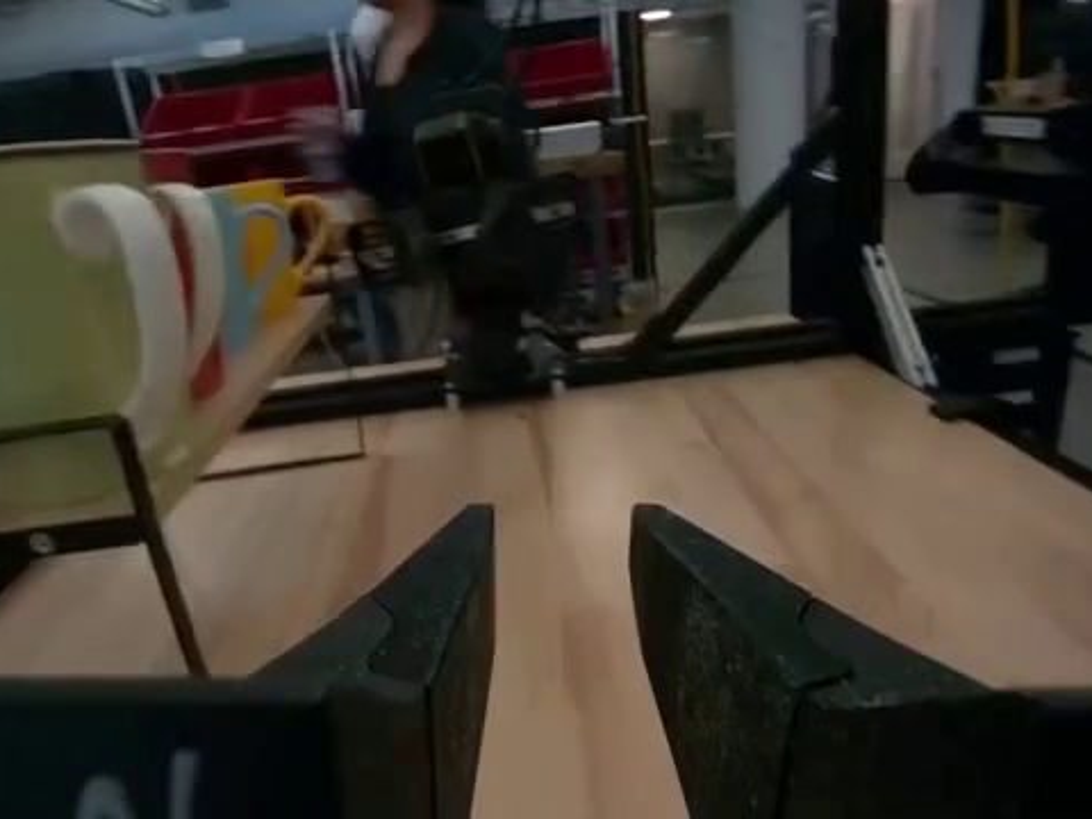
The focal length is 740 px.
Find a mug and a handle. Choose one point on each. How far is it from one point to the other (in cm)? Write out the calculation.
Mug: pixel (10, 235), depth ≈ 23.2 cm
Handle: pixel (105, 219), depth ≈ 23.2 cm
Difference in the image plane ≈ 3.1 cm
Depth difference = 23.2 − 23.2 = 0.0 cm
Distance = √(difference in the image plane² + depth difference²) = √(3.1² + 0.0²) = 3.1 cm
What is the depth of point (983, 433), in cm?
54.7
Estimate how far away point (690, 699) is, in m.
0.083
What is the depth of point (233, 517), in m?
0.574
